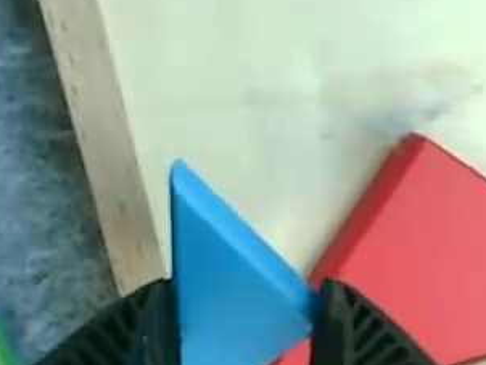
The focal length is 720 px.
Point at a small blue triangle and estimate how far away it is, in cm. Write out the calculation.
Pixel: (243, 301)
Edges: (176, 291), (308, 288)
Apparent size = √((308 - 176)² + (291 - 288)²) = 132 px
Real size ≈ 2.1 cm
Distance = focal length · real size / apparent size = 720 · 2.1 / 132 = 11.5 cm
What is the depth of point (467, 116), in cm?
14.6
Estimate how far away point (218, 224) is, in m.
0.110
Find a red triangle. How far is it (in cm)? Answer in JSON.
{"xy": [483, 280], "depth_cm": 14.7}
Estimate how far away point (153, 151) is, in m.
0.135
